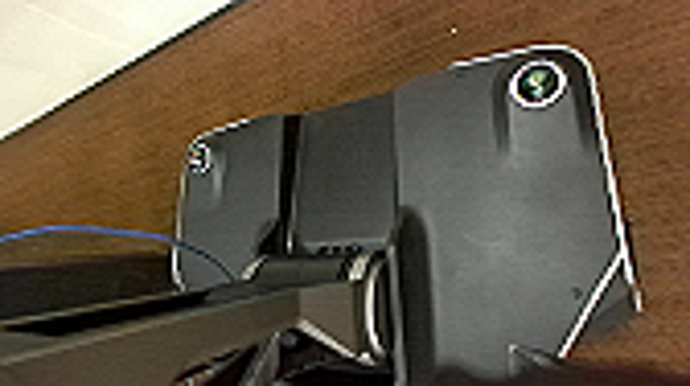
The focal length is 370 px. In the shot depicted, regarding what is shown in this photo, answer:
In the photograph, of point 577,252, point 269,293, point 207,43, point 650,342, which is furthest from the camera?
point 207,43

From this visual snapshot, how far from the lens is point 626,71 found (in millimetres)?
591

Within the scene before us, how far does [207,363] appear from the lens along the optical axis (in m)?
0.22

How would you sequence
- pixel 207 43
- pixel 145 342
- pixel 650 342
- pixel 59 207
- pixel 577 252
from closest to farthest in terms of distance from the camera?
pixel 145 342
pixel 577 252
pixel 650 342
pixel 207 43
pixel 59 207

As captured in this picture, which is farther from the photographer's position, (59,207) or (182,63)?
(59,207)

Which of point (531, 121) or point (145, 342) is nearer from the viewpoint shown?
point (145, 342)

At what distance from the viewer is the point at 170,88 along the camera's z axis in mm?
1094

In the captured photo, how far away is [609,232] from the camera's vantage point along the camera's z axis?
0.38m

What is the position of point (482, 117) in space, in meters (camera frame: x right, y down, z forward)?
(0.168, -0.092, 0.451)

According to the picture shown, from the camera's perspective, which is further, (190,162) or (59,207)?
(59,207)

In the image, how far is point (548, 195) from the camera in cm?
40.6

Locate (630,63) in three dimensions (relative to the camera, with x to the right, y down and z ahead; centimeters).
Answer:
(45.6, -20.6, 58.9)

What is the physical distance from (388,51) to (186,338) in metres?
0.73

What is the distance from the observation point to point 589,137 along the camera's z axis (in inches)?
15.70

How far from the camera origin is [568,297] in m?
0.38

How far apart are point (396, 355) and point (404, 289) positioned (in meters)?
0.07

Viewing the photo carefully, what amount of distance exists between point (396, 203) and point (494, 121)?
0.530ft

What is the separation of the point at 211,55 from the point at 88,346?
3.325 feet

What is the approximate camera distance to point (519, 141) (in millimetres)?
427

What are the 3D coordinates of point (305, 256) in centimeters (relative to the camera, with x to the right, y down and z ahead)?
(-4.6, 7.8, 45.2)

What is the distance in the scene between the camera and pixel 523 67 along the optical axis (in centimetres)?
43.3

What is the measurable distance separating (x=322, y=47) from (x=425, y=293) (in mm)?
658

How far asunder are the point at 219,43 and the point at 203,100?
16.5 cm
